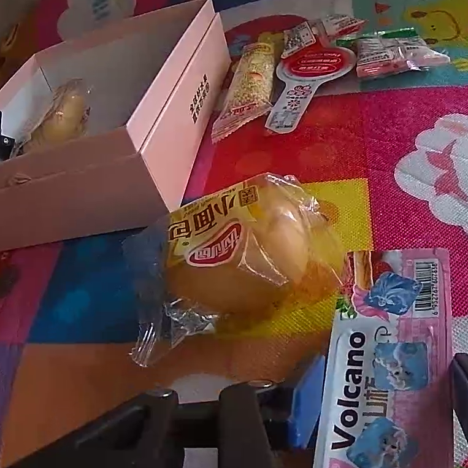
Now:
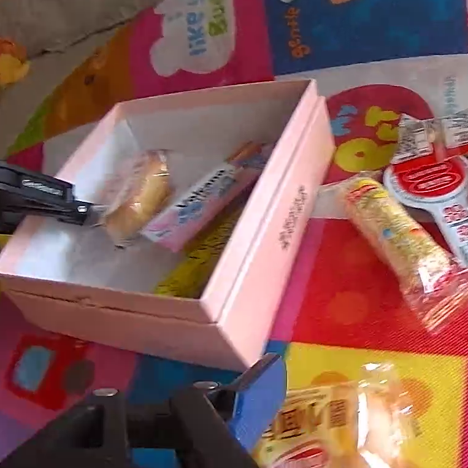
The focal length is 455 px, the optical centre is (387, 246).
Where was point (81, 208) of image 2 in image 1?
[6, 141]
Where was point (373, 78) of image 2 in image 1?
[263, 11]
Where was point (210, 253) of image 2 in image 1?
hidden
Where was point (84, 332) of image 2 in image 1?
[11, 233]
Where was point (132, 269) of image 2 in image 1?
hidden
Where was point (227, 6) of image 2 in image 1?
out of view
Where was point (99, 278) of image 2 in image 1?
hidden
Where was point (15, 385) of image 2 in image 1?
out of view
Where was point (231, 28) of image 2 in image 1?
out of view
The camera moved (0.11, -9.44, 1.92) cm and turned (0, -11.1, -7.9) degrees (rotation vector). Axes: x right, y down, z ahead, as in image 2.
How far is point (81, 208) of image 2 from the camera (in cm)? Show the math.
Same point in image 1: (6, 141)
Lens distortion: too large to triangulate
Depth by eye: about 29.1 cm
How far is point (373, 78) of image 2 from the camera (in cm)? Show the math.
Same point in image 1: (263, 11)
Lens distortion: too large to triangulate
Depth by eye: about 40.5 cm
